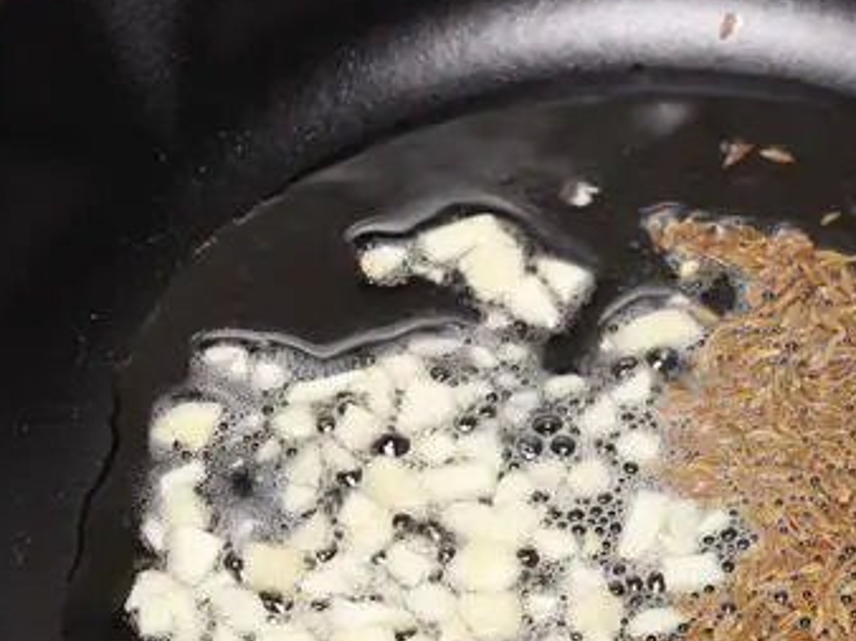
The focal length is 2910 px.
Q1. Compute the norm of the vector from the pile of cumin seeds located at <842, 510> to the chopped garlic located at <654, 333>. (in centimeters) Digits only.
A1. 3.6

Q2. What's the camera's distance to the pile of cumin seeds located at <842, 510>? (in centimeters) Digits only.
A2. 36.0

Q3. Find the depth of the chopped garlic located at <654, 333>. (in centimeters) Digits only.
A3. 37.4

Q4. how big is the chopped garlic located at <654, 333> lengthwise
(in centimeters) Digits only.
A4. 1.3

